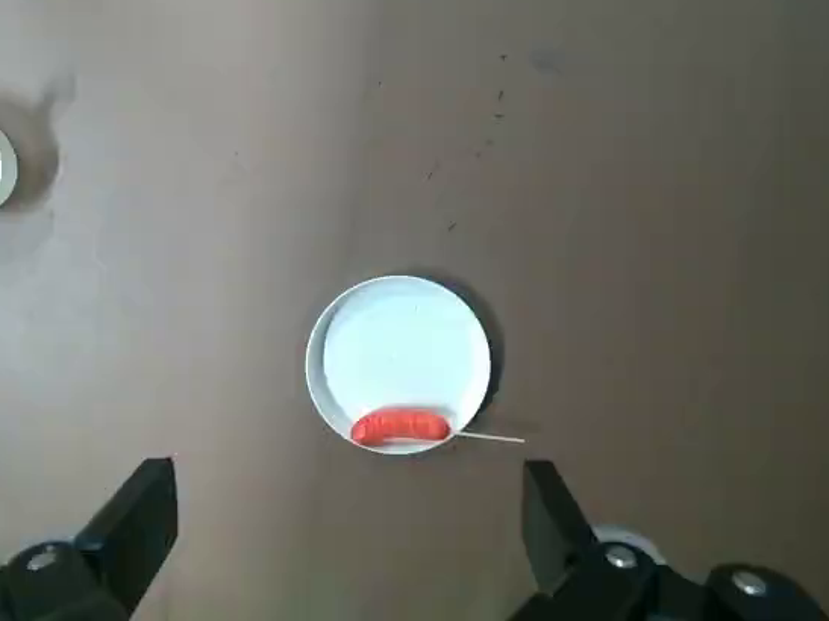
tool tip to the sausage @ (399, 423) along axis: 41.1 centimetres
the sausage @ (399, 423) horizontal side vs hand: right
the plate @ (399, 341) distance from fingertips: 44.1 centimetres
